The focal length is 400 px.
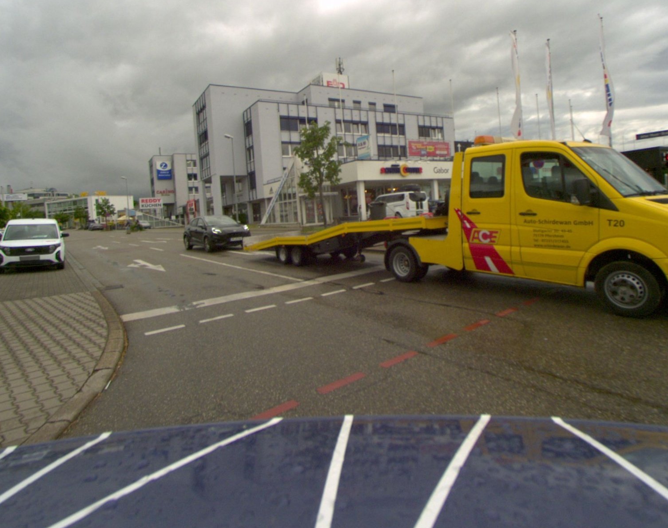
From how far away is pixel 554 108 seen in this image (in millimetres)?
21392

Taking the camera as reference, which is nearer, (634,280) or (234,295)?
(634,280)

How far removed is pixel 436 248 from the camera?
677 cm

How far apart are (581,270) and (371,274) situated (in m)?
4.60

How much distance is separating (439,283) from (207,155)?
48991mm

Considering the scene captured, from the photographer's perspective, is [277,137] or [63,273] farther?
[277,137]

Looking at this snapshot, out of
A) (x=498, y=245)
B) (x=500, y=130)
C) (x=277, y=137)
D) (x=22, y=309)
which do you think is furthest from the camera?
(x=277, y=137)

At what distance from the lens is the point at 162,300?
27.7ft

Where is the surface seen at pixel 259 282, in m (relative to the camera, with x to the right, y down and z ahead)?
(-1.69, 0.39, 9.51)

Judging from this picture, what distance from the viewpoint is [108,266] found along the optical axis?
15382 millimetres

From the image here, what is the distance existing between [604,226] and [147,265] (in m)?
14.0

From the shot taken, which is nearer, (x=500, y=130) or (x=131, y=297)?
(x=131, y=297)

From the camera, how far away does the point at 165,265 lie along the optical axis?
565 inches

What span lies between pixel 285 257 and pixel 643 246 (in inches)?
329

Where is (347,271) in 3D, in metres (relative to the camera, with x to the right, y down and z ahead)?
(0.36, 0.15, 9.75)

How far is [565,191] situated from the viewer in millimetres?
4830

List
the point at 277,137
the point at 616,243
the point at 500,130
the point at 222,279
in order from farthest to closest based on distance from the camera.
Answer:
the point at 277,137, the point at 500,130, the point at 222,279, the point at 616,243

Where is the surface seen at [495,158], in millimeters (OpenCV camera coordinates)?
(2394, -1549, 5704)

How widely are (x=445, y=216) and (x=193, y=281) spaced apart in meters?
6.75

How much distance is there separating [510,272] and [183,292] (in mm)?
6633

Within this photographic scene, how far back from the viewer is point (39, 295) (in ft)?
31.9

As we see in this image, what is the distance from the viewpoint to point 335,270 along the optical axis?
10375 mm

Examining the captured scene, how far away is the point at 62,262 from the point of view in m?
13.9
